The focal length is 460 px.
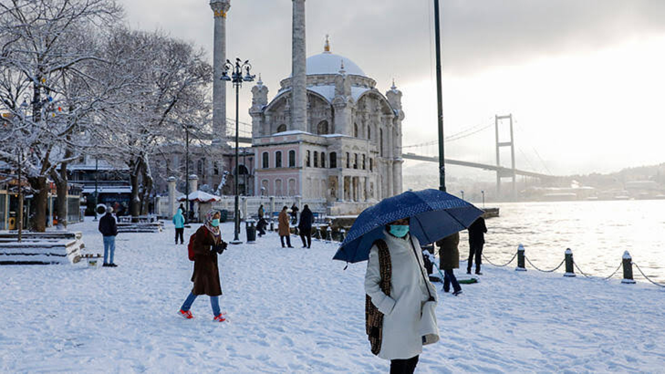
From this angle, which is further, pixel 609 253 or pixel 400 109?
pixel 400 109

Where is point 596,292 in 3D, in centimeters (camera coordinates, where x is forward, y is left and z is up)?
(884, -503, -202)

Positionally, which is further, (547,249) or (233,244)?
(547,249)

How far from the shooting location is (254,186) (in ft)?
171

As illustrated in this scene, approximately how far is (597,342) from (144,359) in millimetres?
5208

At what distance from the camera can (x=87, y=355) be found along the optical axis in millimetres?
5055

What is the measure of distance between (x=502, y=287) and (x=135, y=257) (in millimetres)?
10617

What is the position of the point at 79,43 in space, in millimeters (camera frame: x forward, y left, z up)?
(15523, 8483, 4818)

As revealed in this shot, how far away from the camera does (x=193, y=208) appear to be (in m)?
37.7

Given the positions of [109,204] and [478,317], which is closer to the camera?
[478,317]

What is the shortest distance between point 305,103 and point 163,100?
2585 cm

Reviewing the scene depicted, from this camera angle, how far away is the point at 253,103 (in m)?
64.6

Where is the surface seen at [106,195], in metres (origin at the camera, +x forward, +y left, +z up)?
(51.75, 25.26, -0.95)

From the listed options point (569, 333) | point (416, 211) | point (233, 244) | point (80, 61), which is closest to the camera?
point (416, 211)

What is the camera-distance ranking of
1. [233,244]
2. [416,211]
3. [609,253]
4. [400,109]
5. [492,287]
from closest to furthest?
[416,211] < [492,287] < [233,244] < [609,253] < [400,109]

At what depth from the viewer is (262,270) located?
1161 centimetres

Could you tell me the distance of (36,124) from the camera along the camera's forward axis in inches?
459

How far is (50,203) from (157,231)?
369 inches

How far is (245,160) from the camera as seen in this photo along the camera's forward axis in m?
59.3

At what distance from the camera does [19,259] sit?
12.0m

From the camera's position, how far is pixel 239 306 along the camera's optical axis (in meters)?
7.50

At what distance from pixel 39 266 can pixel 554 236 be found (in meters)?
31.8

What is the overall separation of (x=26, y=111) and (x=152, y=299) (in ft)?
33.7
